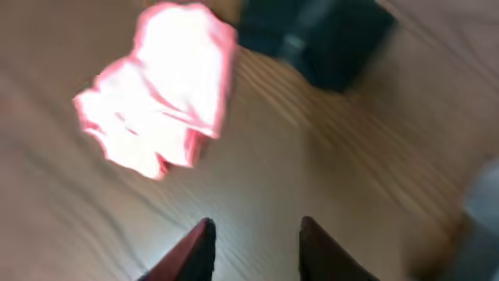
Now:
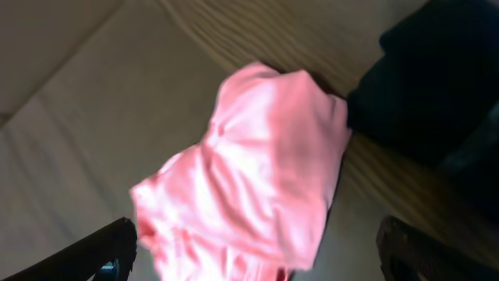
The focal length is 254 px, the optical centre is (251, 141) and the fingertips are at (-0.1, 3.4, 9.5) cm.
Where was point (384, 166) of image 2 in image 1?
[260, 68]
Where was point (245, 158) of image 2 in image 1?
[161, 60]
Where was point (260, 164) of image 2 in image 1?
[171, 63]
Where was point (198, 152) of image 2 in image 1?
[126, 59]
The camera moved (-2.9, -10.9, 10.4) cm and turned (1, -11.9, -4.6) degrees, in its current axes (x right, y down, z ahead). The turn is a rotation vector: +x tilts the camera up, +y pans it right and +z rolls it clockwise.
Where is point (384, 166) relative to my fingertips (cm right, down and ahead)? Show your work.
Same point in image 1: (260, 68)
Lens distortion: small
With the camera's turn undone = (260, 68) rotated by (-1, 11.9, 4.6) degrees = (320, 74)
Parallax in y = 74 − 166 = -92 px
Pixels from centre = 74 − 141 = -67 px
Depth = (focal length × move down − pixels from centre × move ahead) / parallax = (254 × (-10.9) − (-67) × 10.4) / (-92) = (-2768.6 − (-696.8)) / (-92) = -2071.8 / (-92) = 22.5 cm
Right of the camera = (x − centre x) × depth / focal length = (384 − 251) × 22.5 / 254 = 11.8 cm
Down from the camera = (y − centre y) × depth / focal length = (166 − 141) × 22.5 / 254 = 2.2 cm
Offset = (right, down, depth) − fingertips = (11.8, 2.2, 22.5) − (-0.1, 3.4, 9.5) = (11.9, -1.2, 13.0) cm
If I closed now, would that point be between the fingertips? no
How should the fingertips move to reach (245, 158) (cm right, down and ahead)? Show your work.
Same point in image 1: (161, 60)
Lens distortion: small
With the camera's turn undone = (161, 60) rotated by (-1, 11.9, 4.6) degrees = (223, 64)
Parallax in y = 64 − 158 = -94 px
Pixels from centre = 64 − 141 = -77 px
Depth = (focal length × move down − pixels from centre × move ahead) / parallax = (254 × (-10.9) − (-77) × 10.4) / (-94) = (-2768.6 − (-800.8)) / (-94) = -1967.8 / (-94) = 20.9 cm
Right of the camera = (x − centre x) × depth / focal length = (245 − 251) × 20.9 / 254 = -0.5 cm
Down from the camera = (y − centre y) × depth / focal length = (158 − 141) × 20.9 / 254 = 1.4 cm
Offset = (right, down, depth) − fingertips = (-0.5, 1.4, 20.9) − (-0.1, 3.4, 9.5) = (-0.4, -2.0, 11.4) cm
If I closed now, would that point be between the fingertips? no
